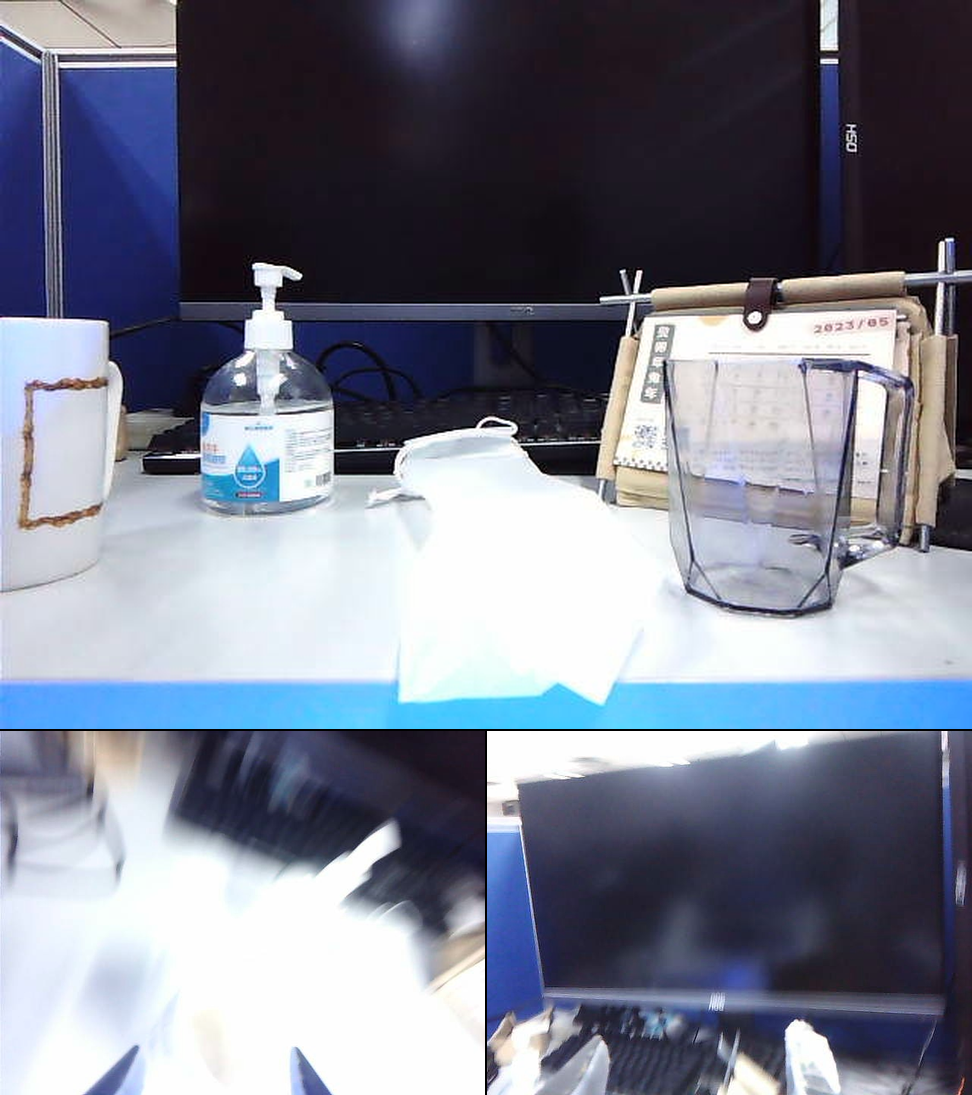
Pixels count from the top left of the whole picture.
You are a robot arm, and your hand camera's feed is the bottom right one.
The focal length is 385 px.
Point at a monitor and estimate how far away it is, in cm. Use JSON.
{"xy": [729, 874], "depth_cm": 55.6}
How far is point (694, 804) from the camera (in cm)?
55.4
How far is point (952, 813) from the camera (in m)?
0.451
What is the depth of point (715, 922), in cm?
57.0
